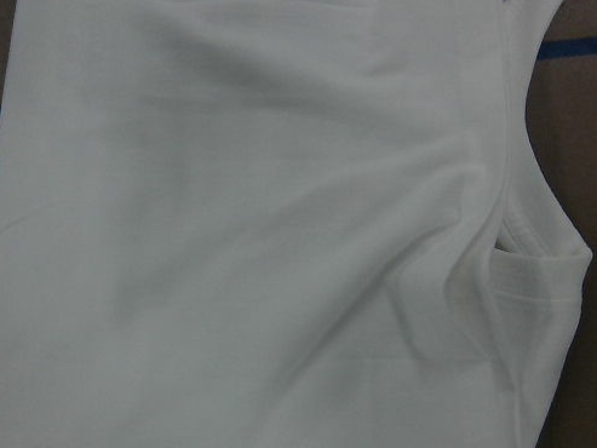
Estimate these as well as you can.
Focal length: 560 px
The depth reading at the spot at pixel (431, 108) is 31.0 cm.
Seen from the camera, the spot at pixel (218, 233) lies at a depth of 32.3 cm.
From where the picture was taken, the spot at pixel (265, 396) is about 29.9 cm away.
